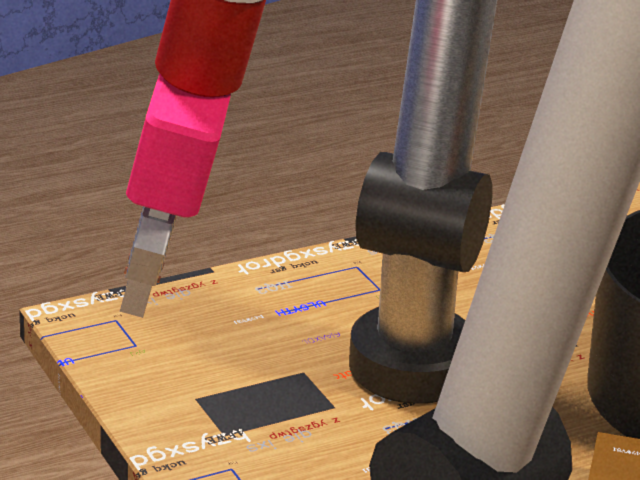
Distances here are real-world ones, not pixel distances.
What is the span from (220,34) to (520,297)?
27.1cm

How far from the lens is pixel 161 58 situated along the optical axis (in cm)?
118.9

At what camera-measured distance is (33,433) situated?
8.929ft

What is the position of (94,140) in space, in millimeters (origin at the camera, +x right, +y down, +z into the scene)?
(-405, -179, 3515)

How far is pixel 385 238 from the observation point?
1.419 m

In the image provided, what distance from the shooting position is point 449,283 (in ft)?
4.745

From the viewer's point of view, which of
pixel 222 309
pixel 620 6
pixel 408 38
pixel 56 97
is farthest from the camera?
pixel 408 38

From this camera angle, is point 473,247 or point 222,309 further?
point 222,309

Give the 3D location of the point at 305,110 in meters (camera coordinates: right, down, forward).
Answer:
(-0.027, -0.242, 3.662)

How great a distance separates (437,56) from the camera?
1377mm

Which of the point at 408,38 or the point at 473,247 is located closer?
the point at 473,247

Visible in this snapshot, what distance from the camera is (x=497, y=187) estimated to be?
3.426 m

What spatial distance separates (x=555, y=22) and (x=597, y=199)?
3174mm

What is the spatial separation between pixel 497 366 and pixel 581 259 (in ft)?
0.277

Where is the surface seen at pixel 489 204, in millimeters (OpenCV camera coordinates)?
(125, -26, 1450)

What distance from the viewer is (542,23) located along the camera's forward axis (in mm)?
4077

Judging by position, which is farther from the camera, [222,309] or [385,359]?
[222,309]

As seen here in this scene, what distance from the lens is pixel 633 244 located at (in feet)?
4.969

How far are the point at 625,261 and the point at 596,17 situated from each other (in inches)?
24.73

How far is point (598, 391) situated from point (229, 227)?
72.22 inches

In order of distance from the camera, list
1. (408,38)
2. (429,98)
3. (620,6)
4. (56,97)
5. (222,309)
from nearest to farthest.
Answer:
1. (620,6)
2. (429,98)
3. (222,309)
4. (56,97)
5. (408,38)

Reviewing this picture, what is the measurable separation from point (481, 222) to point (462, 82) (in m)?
0.115

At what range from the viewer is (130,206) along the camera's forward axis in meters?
3.306
